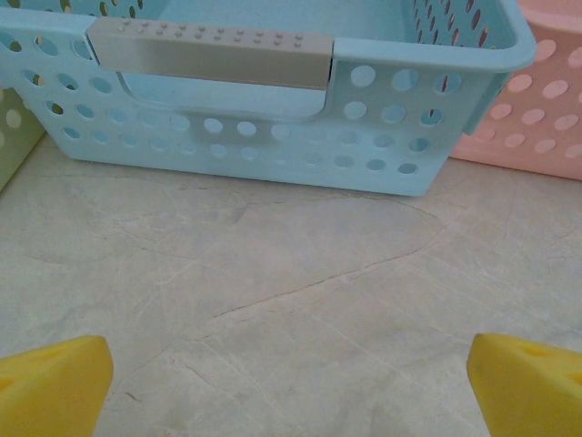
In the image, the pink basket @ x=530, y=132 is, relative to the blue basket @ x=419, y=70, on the right.
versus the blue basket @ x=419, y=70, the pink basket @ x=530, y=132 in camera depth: farther
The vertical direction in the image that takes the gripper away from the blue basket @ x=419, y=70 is down.
